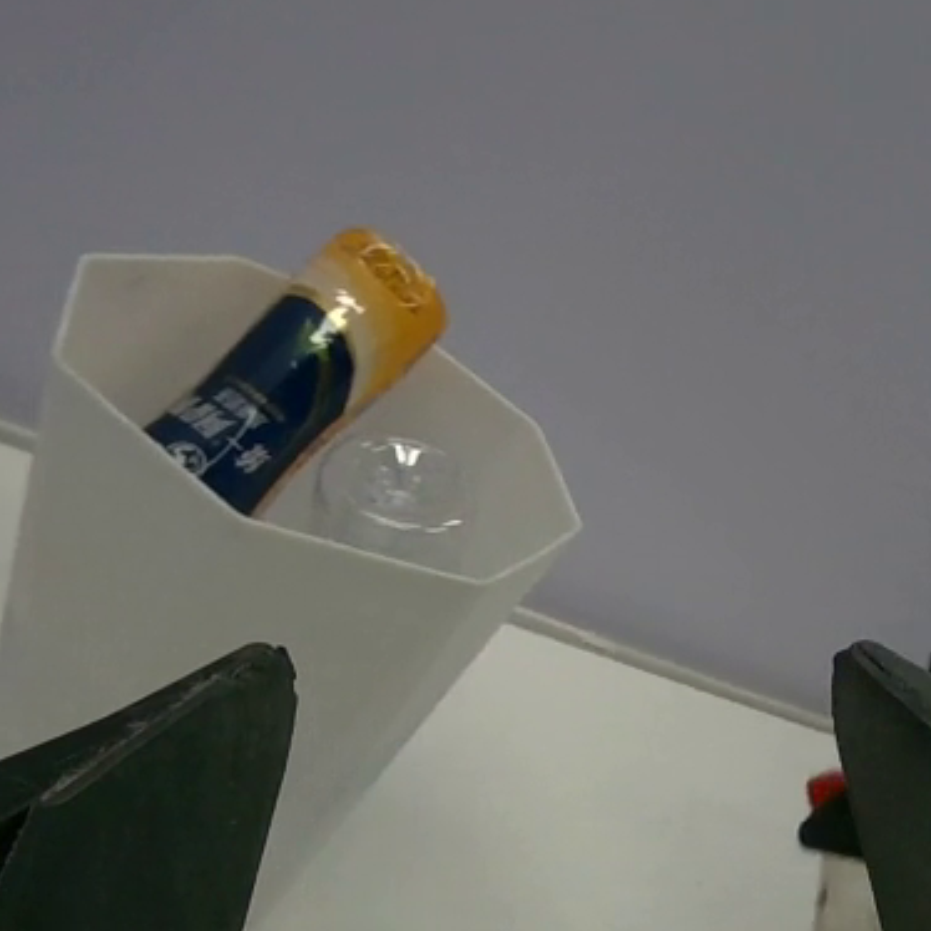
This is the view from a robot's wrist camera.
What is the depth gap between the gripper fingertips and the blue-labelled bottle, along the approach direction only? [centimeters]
I'd say 26 cm.
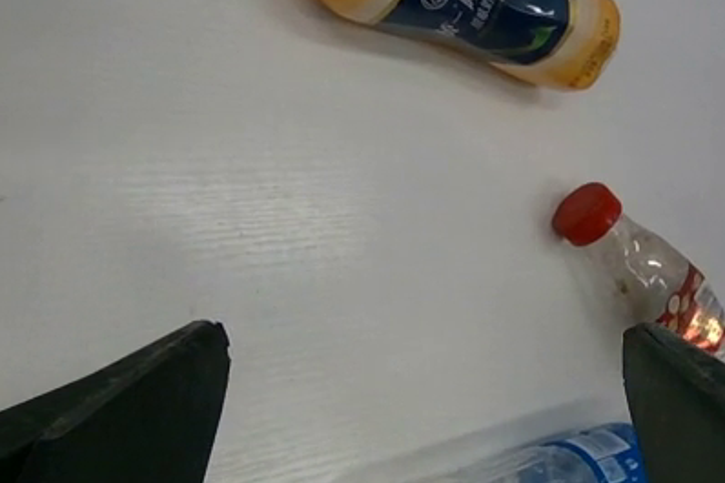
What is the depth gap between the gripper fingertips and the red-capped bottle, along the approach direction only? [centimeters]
I'd say 19 cm.
